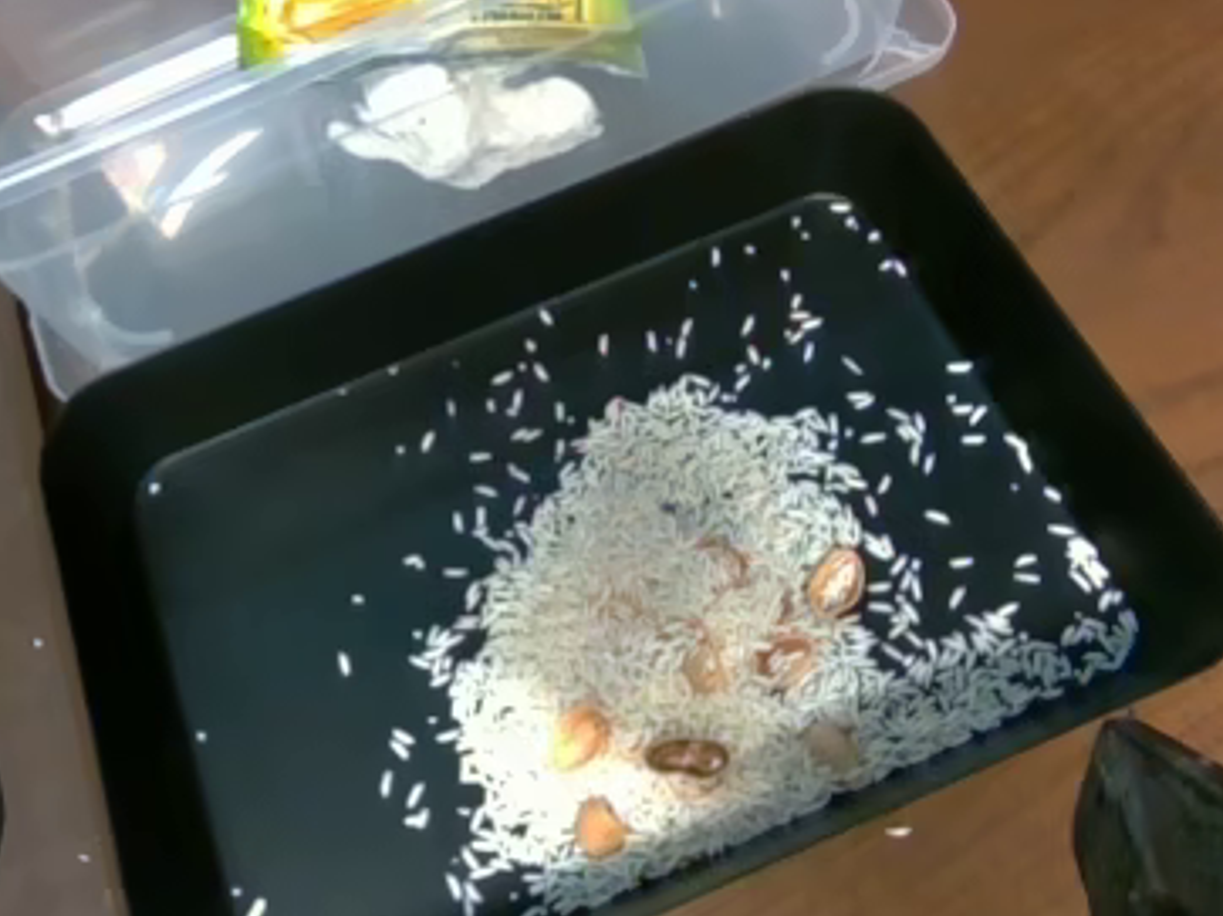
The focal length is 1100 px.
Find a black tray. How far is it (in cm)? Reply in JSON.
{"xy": [244, 481], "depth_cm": 33.1}
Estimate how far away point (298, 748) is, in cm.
29.5
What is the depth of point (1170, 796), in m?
0.082
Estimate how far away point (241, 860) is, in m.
0.286
